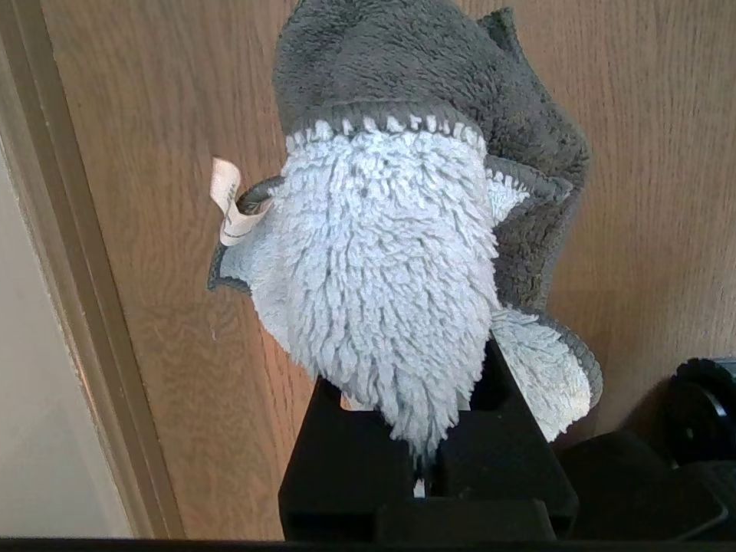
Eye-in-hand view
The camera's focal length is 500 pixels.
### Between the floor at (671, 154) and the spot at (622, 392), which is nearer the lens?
the floor at (671, 154)

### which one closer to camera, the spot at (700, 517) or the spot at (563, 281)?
the spot at (700, 517)

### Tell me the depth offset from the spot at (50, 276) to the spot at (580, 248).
6.5 centimetres

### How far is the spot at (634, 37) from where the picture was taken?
40.0 centimetres

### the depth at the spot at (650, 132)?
43.0 centimetres

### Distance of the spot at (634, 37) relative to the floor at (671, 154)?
10.6 centimetres

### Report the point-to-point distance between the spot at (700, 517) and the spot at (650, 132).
30.0 centimetres

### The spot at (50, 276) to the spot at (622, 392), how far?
57.5 centimetres

